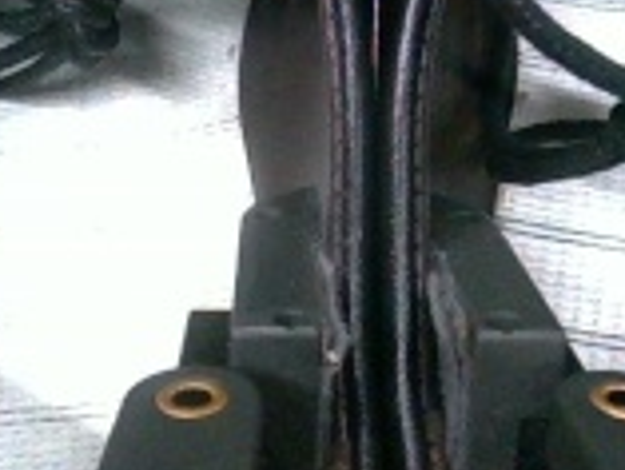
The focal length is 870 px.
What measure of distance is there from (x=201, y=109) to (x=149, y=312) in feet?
0.148

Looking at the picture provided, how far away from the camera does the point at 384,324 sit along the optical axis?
3.35 inches

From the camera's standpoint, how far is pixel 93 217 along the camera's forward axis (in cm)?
18.2

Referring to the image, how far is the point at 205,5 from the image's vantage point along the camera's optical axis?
0.625 ft

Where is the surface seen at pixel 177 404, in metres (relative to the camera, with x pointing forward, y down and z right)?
(0.072, 0.014, -0.011)

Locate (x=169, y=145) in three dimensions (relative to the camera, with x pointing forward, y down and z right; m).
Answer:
(0.185, -0.019, -0.031)

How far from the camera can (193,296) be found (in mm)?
177

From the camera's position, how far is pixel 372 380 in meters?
0.084

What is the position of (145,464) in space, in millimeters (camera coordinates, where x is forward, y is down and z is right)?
(63, 17, -12)

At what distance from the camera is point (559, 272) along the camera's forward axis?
0.178 meters

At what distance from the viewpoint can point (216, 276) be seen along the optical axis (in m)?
0.178

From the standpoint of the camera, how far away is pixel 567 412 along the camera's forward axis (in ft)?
0.226

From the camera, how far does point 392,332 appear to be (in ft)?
0.276
